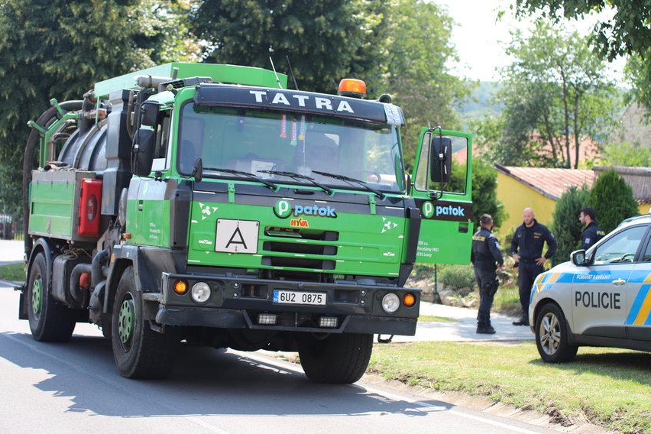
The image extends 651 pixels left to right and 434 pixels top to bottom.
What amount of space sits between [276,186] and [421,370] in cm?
305

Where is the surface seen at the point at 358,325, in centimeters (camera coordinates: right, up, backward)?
(32, -103, -968)

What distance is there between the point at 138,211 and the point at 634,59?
1714 centimetres

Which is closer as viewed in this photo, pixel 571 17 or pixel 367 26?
pixel 571 17

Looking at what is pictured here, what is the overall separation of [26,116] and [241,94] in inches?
787

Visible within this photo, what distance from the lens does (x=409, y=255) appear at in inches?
390

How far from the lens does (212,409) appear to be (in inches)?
351

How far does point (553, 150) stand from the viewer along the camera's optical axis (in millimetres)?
55767

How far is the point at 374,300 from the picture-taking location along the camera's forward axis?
32.0 ft

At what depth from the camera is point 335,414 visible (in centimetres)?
901

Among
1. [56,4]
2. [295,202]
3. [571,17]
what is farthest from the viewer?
[56,4]

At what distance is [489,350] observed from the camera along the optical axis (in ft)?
43.3

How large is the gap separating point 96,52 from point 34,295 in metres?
14.6

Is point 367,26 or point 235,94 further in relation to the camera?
point 367,26

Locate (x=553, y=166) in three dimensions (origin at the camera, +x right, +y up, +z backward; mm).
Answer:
(12294, 2698, -55053)

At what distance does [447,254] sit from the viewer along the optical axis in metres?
13.2

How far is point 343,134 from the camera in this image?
33.0 feet

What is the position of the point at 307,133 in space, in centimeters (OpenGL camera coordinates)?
(-18, 82, -993)

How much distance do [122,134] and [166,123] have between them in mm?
1614

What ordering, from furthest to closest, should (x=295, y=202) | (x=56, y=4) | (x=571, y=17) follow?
(x=56, y=4)
(x=571, y=17)
(x=295, y=202)

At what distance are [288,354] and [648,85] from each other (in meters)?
8.70

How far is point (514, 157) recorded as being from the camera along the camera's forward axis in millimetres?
56154
